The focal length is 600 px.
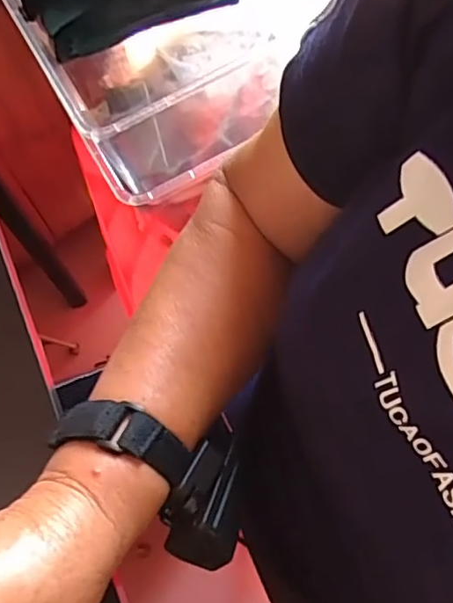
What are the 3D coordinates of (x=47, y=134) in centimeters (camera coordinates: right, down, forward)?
(-27.5, -24.9, 100.5)

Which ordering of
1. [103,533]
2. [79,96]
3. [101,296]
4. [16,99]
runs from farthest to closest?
[101,296]
[16,99]
[79,96]
[103,533]

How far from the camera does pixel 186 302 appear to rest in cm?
31.8

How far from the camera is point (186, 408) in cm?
29.5

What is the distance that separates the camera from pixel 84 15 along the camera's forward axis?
0.681 m

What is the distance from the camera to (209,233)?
33.2 cm

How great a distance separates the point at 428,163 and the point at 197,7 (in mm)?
607

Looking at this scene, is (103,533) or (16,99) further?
(16,99)

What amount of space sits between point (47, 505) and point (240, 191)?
0.603ft

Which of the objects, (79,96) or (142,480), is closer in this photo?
(142,480)

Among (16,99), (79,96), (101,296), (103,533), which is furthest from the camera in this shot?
(101,296)

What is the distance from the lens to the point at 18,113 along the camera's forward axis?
37.39 inches

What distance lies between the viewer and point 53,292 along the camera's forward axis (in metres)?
1.162

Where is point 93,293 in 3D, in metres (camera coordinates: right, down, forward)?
(-0.258, -0.005, 1.220)

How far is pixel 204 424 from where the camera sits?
0.300 m

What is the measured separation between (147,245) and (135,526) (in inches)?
19.36

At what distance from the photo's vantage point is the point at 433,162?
18.7 cm

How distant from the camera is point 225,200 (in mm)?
335

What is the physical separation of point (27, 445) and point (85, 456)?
38.6cm

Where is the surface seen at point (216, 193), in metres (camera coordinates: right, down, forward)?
(-0.004, -0.056, 0.342)

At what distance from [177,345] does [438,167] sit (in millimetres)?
162

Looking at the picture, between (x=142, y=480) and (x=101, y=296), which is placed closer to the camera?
(x=142, y=480)

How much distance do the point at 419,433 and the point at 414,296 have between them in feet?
0.148
